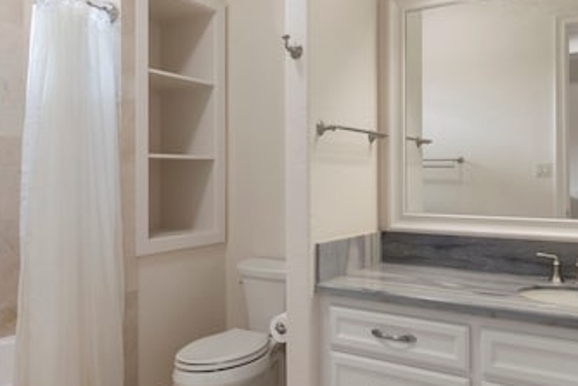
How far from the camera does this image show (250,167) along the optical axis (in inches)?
107

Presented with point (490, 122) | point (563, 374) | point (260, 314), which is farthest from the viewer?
point (260, 314)

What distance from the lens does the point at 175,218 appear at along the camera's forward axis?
2895mm

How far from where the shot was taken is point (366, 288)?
1.71 meters

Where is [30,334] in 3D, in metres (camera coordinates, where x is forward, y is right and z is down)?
(2.00, -0.95, 0.52)

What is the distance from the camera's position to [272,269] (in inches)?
97.6

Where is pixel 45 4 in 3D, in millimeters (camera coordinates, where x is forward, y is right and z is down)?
(2044, -950, -750)

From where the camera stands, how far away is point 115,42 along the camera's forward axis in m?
2.27

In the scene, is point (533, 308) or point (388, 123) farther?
point (388, 123)

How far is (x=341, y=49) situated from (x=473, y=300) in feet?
3.42

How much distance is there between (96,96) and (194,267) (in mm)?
994

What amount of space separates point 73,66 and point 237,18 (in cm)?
98

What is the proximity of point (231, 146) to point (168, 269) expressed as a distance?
2.37ft

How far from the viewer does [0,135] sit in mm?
2565

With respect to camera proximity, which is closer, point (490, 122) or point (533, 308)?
point (533, 308)

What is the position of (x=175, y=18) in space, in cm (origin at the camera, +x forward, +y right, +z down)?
(281, -62, -98)

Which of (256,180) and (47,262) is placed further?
(256,180)

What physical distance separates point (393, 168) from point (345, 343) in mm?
777

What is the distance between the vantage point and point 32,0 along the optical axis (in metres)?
2.61

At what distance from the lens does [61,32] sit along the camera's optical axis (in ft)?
6.71

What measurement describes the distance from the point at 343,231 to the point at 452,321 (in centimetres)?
57

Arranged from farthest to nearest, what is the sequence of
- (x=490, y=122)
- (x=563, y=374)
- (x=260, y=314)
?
(x=260, y=314) > (x=490, y=122) > (x=563, y=374)

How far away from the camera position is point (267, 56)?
263 cm
